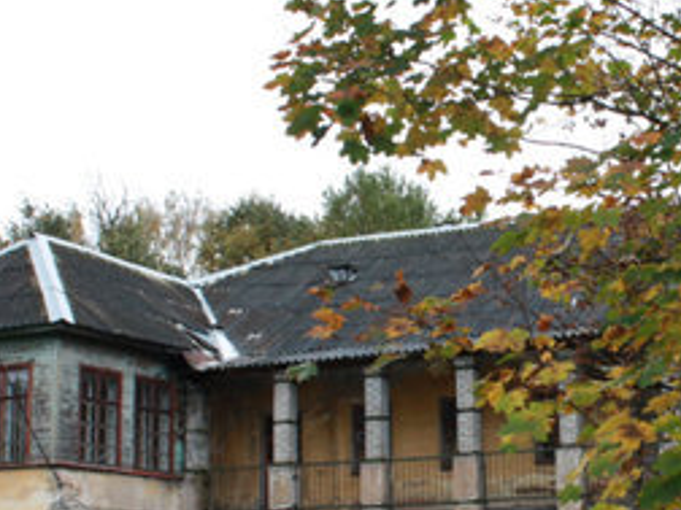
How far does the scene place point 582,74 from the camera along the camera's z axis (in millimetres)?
5151

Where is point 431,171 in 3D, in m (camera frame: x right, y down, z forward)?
(0.34, -0.32, 4.99)

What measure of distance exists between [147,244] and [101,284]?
16.8 metres

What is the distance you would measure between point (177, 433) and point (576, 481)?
63.4ft

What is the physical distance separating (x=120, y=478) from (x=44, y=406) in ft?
5.91

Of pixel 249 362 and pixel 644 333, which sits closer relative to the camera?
pixel 644 333

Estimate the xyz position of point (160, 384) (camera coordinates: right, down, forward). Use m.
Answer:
(-3.05, 2.27, 23.55)

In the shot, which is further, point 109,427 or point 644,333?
point 109,427

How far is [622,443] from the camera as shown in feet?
12.8

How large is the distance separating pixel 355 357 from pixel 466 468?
2.53 meters

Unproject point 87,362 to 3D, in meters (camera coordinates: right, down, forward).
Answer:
(-3.96, 1.75, 21.93)

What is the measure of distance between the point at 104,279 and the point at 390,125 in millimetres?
20039

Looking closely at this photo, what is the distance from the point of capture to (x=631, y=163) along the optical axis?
4.20m

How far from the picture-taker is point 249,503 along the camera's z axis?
23806 mm

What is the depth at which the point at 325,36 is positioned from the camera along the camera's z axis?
4.90 meters

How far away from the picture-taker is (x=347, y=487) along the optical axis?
77.0 feet

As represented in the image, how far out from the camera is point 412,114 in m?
4.79

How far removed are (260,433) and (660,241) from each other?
65.8 ft

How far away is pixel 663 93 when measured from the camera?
234 inches

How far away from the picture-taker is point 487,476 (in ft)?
70.5
